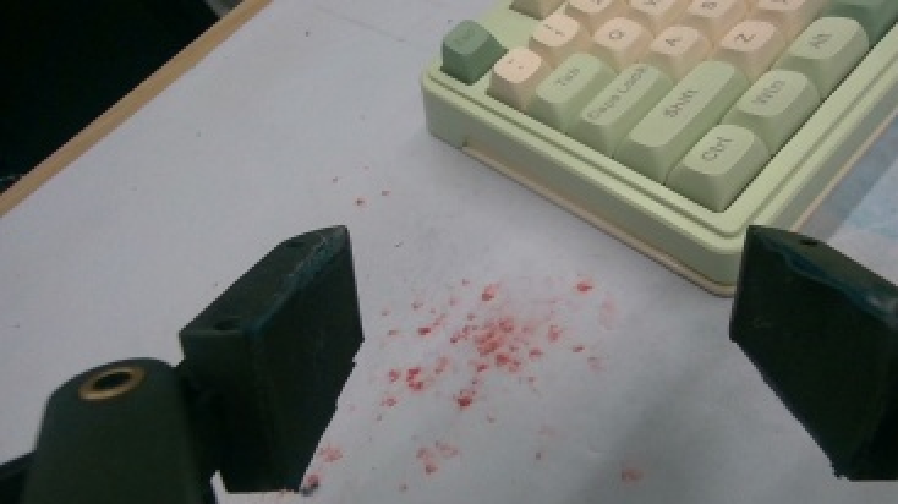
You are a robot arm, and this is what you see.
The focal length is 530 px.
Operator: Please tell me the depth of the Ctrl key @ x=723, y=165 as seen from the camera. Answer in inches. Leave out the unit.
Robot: 5.4
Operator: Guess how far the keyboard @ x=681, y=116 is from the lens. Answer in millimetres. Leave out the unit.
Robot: 148
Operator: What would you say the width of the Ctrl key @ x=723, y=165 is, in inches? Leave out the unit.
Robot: 0.9
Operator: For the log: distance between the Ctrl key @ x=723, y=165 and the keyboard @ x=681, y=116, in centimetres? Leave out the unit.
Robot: 2.2
